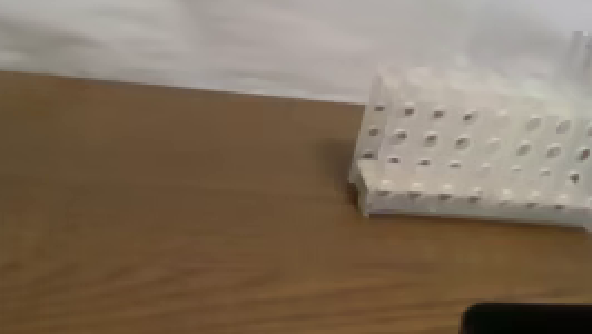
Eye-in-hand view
the spot at pixel (92,119) vs the spot at pixel (348,50), which is further away
Format: JSON
=> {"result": "spot at pixel (348,50)"}
From the camera, how far is the spot at pixel (334,272)? Report lengths in inches. Format: JSON
=> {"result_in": 17.4}
Compute the norm of the vector from the spot at pixel (388,121) to the spot at pixel (555,266). Report lengths in inches. Format: JSON
=> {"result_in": 5.9}
What's the camera depth reading for the spot at pixel (388,121)? Report lengths in inches. Format: JSON
=> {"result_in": 18.8}
what's the real distance the spot at pixel (348,50) to the spot at pixel (92,119)
Report lengths in inches. Format: JSON
=> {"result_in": 9.3}
Please report the distance between the lens and the spot at pixel (555,266). Report lengths in inches. Format: JSON
=> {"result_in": 19.4}
From where this photo was taken, how far away is the spot at pixel (379,145)? Report lengths in inches. Format: JSON
=> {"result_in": 19.3}
I'd like to know the distance between the spot at pixel (584,59) and the spot at pixel (334,272). Report lengths in inches. Format: JSON
=> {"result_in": 9.8}
